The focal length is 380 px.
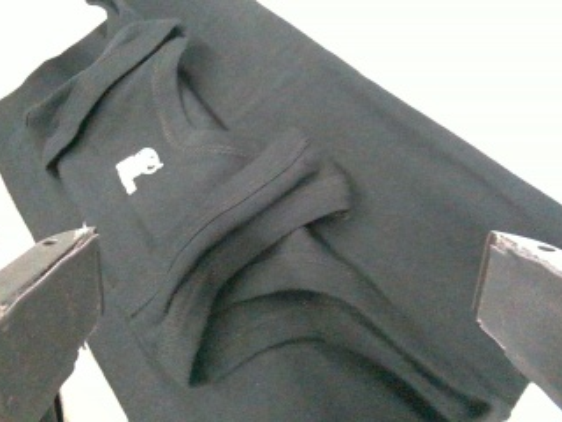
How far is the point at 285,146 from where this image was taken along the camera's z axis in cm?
18.7

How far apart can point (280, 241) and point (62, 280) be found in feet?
0.37

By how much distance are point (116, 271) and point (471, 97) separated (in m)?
0.20

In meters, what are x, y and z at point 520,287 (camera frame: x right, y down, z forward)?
(0.049, 0.016, 0.083)

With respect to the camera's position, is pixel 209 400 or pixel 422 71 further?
pixel 422 71

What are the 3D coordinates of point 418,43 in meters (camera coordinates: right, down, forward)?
(0.081, -0.099, 0.232)

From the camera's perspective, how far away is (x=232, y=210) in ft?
0.54

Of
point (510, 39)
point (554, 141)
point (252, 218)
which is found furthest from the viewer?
point (510, 39)

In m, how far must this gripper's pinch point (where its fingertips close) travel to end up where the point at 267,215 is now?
0.06

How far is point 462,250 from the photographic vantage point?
177 millimetres

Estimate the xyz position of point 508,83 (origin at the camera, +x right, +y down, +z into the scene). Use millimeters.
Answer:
(120, -67, 211)

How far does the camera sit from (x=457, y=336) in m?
0.16

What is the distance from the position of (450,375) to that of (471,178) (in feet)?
0.30

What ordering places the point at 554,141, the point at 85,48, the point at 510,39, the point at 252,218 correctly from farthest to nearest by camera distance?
the point at 85,48 → the point at 510,39 → the point at 554,141 → the point at 252,218

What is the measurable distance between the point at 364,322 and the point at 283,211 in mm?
58

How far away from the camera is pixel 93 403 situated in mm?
183

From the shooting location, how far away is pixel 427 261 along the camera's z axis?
0.18 meters

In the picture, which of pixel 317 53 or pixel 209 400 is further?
pixel 317 53

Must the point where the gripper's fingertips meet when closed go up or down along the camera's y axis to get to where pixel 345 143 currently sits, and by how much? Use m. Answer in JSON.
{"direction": "up", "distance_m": 0.043}

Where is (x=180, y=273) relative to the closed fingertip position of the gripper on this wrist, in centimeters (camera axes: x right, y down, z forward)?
(-4.1, 1.9, 4.2)

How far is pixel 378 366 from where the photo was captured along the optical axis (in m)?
0.16

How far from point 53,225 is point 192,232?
0.402 feet

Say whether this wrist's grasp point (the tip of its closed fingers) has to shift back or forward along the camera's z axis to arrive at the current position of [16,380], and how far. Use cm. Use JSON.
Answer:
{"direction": "back", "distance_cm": 5.6}

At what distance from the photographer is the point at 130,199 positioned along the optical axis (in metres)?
0.20

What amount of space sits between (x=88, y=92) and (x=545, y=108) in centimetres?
24.6

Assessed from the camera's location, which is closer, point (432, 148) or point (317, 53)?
point (432, 148)

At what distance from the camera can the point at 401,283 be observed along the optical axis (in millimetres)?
176
